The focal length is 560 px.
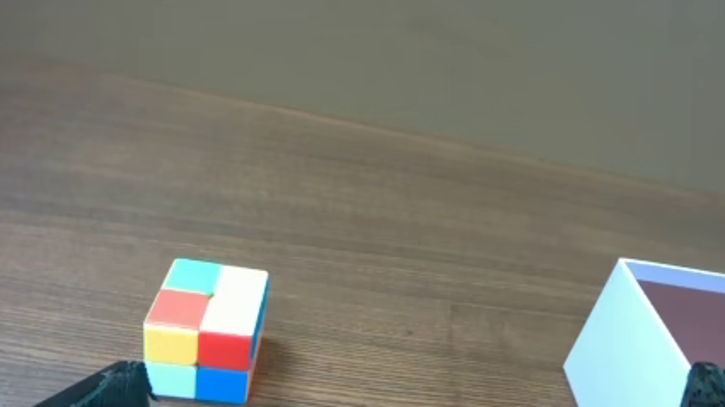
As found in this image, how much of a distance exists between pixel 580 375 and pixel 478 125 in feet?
1.129

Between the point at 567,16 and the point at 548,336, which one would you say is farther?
the point at 567,16

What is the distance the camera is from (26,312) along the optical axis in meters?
0.318

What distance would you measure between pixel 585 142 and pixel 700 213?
15.2 cm

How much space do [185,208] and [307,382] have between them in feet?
0.593

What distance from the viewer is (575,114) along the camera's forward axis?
1.956 ft

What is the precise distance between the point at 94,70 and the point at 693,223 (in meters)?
0.655

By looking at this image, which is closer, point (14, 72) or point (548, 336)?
point (548, 336)

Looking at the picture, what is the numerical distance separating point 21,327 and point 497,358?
0.882ft

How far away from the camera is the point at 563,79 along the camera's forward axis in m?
0.575

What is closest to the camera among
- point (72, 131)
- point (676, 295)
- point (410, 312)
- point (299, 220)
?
point (676, 295)

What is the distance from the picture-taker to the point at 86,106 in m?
0.531

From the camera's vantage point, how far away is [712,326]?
0.328 meters

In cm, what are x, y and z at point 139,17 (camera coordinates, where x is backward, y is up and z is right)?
(-57.3, 18.6, -22.2)

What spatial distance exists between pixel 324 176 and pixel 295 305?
173mm

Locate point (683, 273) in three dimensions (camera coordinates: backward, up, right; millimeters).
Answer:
(-302, -41, 185)

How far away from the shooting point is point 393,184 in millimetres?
513

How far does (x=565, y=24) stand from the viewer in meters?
0.544

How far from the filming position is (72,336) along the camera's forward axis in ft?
1.016

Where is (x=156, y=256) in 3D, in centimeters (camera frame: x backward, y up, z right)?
(-37.6, -3.4, -13.3)

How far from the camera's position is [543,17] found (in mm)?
543

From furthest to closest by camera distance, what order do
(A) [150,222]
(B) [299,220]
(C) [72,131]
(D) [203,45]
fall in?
(D) [203,45] > (C) [72,131] > (B) [299,220] > (A) [150,222]

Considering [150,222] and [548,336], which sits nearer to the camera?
[548,336]
